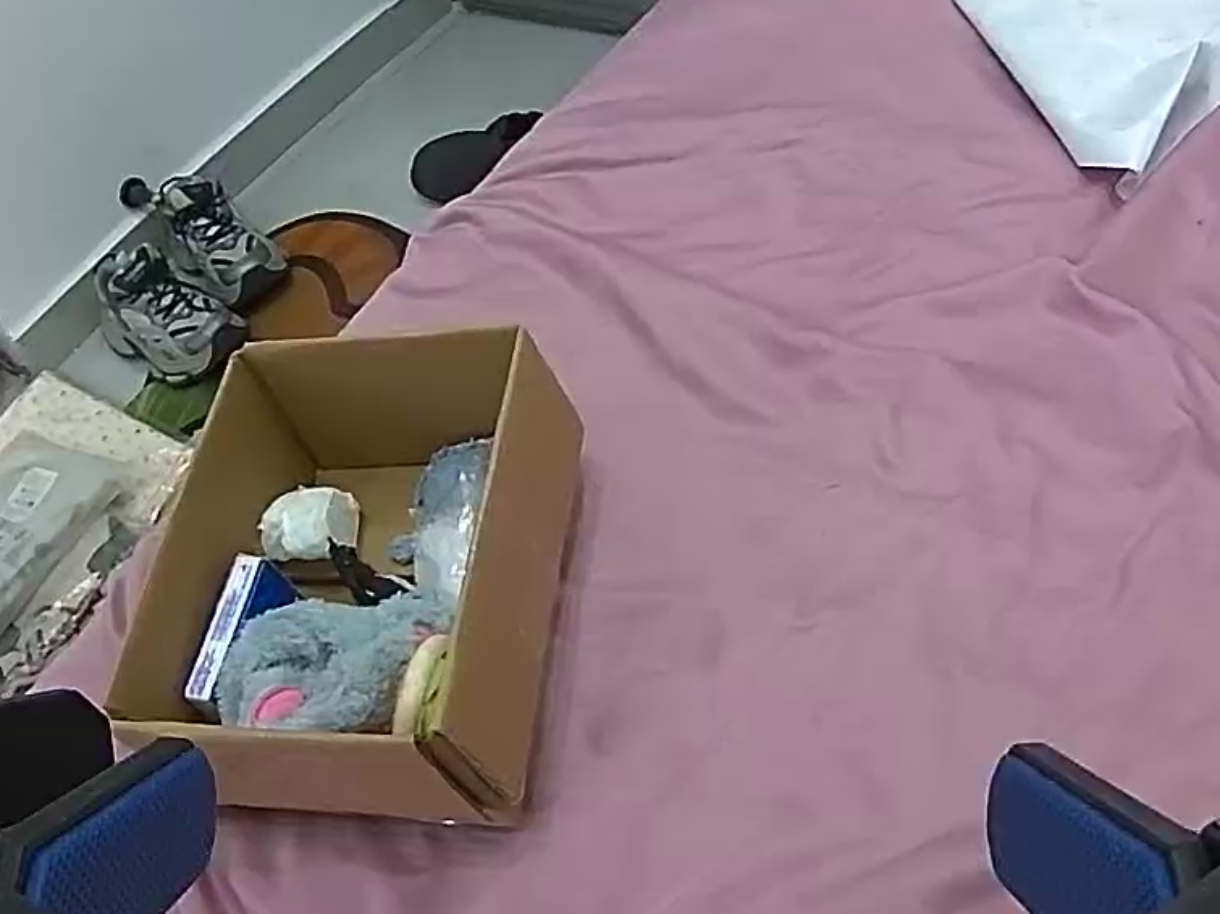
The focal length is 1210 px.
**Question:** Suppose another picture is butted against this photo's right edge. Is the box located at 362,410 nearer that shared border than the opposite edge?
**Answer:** no

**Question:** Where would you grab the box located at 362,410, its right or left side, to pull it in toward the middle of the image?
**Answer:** right

